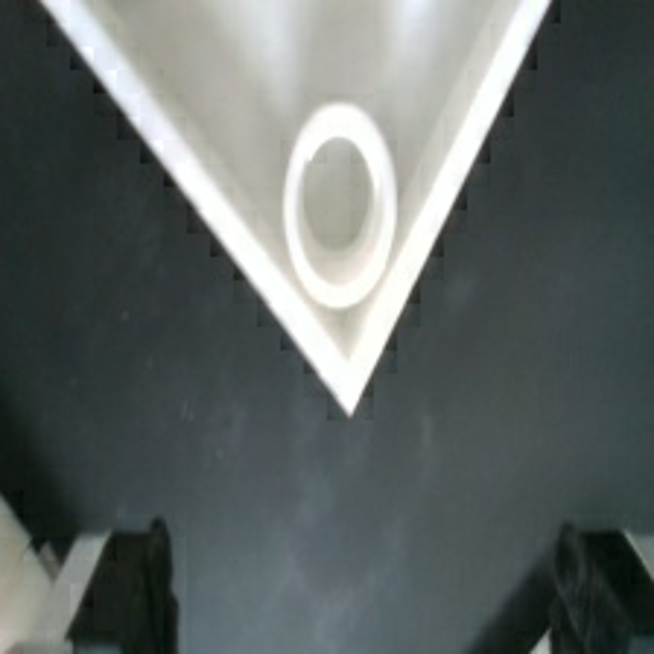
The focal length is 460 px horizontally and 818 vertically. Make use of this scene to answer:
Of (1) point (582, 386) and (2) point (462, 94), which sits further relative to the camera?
(1) point (582, 386)

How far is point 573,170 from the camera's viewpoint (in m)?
0.166

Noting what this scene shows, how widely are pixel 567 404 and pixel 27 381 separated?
0.198m

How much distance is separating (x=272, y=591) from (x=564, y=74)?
0.495ft

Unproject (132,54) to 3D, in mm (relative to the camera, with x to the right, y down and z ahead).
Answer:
(-58, -44, 136)

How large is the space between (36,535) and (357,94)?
14.7 centimetres

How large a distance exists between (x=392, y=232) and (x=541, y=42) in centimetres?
7.0

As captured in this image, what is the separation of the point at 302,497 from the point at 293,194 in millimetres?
73

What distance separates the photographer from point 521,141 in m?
0.163

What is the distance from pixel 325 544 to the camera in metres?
0.180

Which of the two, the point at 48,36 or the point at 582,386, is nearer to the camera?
the point at 48,36

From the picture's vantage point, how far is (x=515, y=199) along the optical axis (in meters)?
0.166

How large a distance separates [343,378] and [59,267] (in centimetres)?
10.0

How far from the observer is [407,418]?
0.175 meters

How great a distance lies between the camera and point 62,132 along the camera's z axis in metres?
0.152

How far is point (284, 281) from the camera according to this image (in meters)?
0.134

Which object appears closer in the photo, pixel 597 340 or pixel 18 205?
pixel 18 205

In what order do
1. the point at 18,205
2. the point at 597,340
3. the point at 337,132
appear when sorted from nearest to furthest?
the point at 337,132 → the point at 18,205 → the point at 597,340

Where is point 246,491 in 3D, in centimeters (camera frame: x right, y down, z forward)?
(-3.2, 3.6, 17.4)

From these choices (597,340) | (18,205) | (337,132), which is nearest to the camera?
(337,132)

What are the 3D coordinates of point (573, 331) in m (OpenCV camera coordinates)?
(0.091, 0.002, 0.174)

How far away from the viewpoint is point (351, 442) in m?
0.174

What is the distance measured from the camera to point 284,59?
0.494 feet
